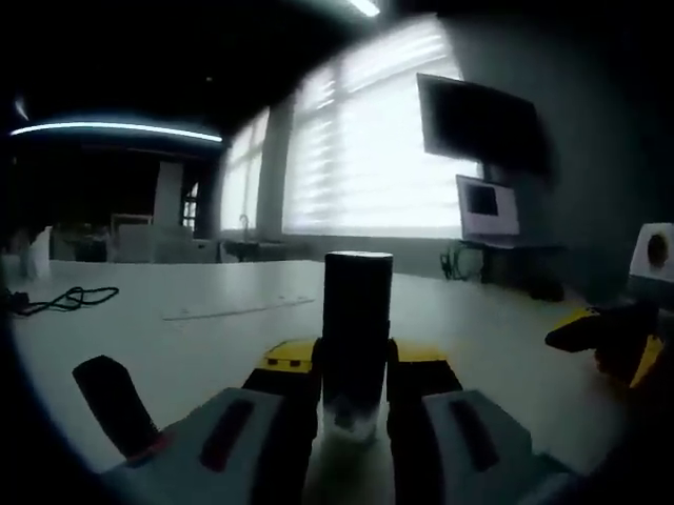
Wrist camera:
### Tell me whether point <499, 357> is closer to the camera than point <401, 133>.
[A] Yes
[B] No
A

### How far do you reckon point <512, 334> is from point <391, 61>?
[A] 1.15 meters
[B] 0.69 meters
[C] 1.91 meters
C

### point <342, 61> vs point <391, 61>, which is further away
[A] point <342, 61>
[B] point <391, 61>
A

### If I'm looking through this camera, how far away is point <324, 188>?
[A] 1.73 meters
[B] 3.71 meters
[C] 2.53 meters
A

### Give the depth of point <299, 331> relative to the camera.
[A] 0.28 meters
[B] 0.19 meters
A

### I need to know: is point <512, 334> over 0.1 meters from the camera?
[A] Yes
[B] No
A

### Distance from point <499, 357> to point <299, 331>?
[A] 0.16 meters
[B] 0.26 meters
B

